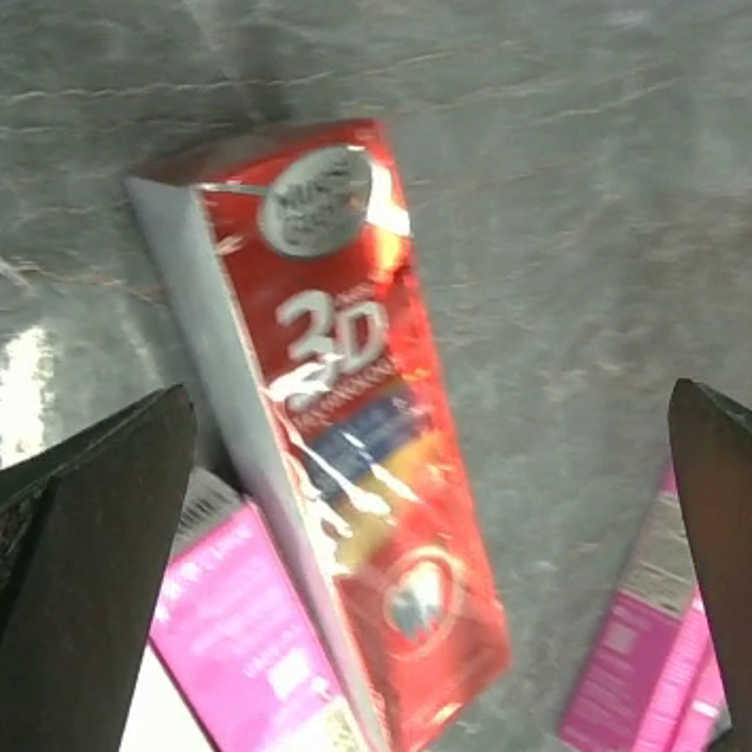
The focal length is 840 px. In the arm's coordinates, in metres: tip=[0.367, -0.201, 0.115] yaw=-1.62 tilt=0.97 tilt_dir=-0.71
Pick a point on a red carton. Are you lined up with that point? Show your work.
Red carton: pixel (279, 234)
Where the gripper would land if lowered straight down: (230, 342)
Error right in the image: about 0.012 m
Error up in the image: about 0.026 m
Image right, in the arm's axes = (cos(yaw), sin(yaw)) = (cos(-1.62), sin(-1.62)) = (-0.049, -0.999)
Image up, in the arm's axes = (-sin(yaw), cos(yaw)) = (0.999, -0.049)
Move = error right * image right + error up * image up = 0.012 * (-0.049, -0.999) + 0.026 * (0.999, -0.049) = (0.025, -0.013) m
Target = tip + move = (0.367, -0.201) + (0.025, -0.013) = (0.392, -0.214) m
Distance to move = sqrt(0.025^2 + (-0.013)^2) = 0.028 m
Lined up (within 0.02 m)? 0.028 >= 0.02, so no
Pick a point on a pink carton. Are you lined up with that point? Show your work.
Pink carton: pixel (230, 634)
Where the gripper would land if lowered straight down: (230, 342)
Error right in the image: about -0.002 m
Error up in the image: about -0.079 m
Image right, in the arm's axes = (cos(yaw), sin(yaw)) = (cos(-1.62), sin(-1.62)) = (-0.049, -0.999)
Image up, in the arm's axes = (-sin(yaw), cos(yaw)) = (0.999, -0.049)
Move = error right * image right + error up * image up = -0.002 * (-0.049, -0.999) + (-0.079) * (0.999, -0.049) = (-0.079, 0.006) m
Target = tip + move = (0.367, -0.201) + (-0.079, 0.006) = (0.288, -0.195) m
Distance to move = sqrt((-0.079)^2 + 0.006^2) = 0.079 m
Lined up (within 0.02 m)? 0.079 >= 0.02, so no
